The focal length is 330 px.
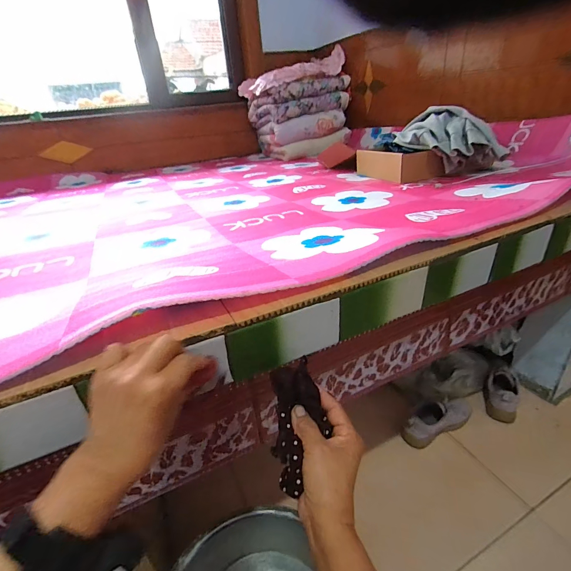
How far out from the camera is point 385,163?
3.572 feet

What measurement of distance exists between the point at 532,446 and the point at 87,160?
222.3 cm

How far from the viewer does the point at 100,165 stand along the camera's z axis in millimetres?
1778

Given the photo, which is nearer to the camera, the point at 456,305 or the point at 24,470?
the point at 24,470

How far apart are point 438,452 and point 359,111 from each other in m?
1.703

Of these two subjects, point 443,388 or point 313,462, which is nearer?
point 313,462

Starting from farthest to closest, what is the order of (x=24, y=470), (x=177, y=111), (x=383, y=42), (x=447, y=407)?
(x=177, y=111) > (x=383, y=42) > (x=447, y=407) > (x=24, y=470)

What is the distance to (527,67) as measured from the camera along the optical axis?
3.839ft

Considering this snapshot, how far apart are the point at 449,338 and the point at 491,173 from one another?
2.003ft

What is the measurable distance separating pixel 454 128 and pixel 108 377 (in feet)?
3.601

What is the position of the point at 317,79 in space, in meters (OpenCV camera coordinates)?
(0.175, -1.129, 1.803)

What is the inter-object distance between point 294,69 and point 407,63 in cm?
60.3

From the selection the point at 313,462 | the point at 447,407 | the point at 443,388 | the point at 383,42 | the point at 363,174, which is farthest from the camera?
the point at 383,42

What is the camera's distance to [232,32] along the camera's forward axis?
74.87 inches

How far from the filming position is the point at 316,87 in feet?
5.732

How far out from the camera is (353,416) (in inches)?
40.11

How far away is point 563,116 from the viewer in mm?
1069

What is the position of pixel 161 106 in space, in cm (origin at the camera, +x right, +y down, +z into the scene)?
(-72.7, -105.1, 193.2)

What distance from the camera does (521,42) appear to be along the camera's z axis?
1175 millimetres

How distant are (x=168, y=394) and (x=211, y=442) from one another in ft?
0.703

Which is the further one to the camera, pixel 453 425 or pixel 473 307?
pixel 453 425

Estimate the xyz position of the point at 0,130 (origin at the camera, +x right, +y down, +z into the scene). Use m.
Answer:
(-1.359, -0.738, 1.572)

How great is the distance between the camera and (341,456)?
0.318m
